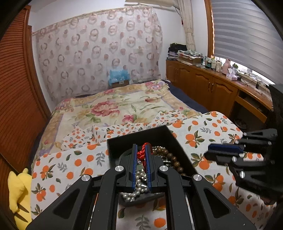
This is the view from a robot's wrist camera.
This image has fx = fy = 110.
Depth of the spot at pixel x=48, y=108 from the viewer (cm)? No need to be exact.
152 cm
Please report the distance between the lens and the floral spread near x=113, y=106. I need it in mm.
987 mm
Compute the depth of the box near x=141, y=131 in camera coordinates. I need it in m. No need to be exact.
0.22 m
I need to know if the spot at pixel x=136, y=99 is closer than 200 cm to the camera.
yes
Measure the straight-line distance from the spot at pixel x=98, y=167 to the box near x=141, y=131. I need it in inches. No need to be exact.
5 in
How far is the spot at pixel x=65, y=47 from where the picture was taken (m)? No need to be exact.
1.16 m
